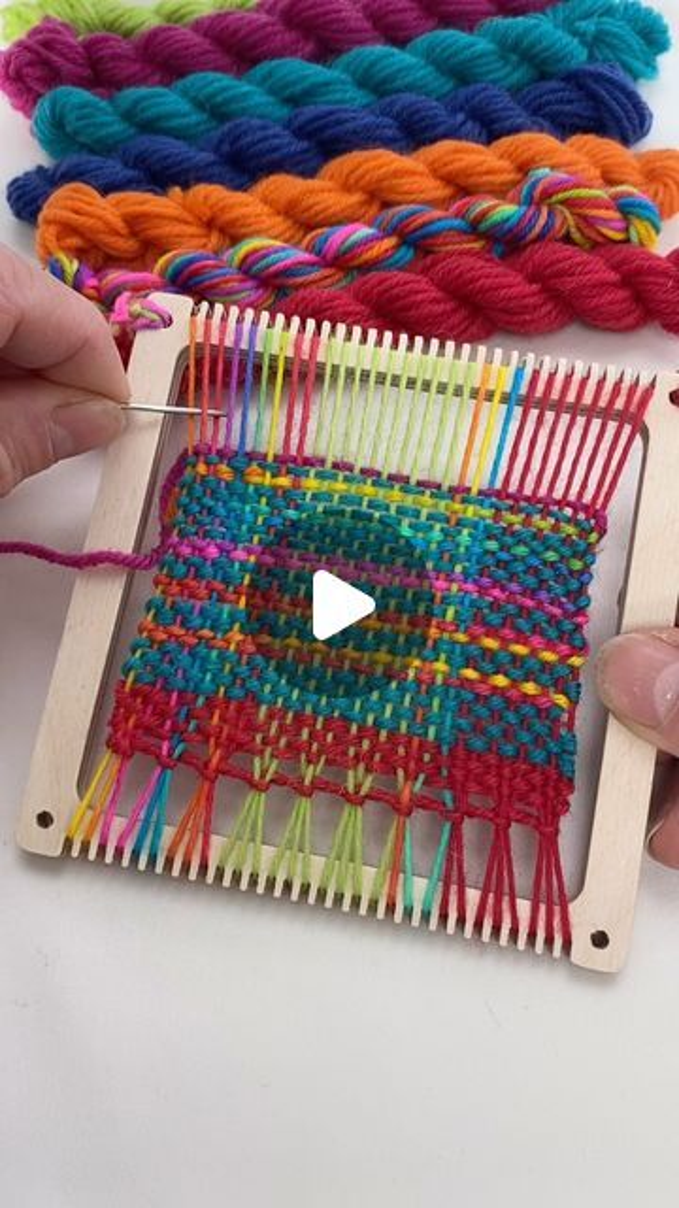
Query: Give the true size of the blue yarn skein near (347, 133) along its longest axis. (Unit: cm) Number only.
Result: 13.3
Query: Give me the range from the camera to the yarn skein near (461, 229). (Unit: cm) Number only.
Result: 36.5
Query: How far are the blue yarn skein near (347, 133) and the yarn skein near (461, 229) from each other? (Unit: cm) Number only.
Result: 3.3
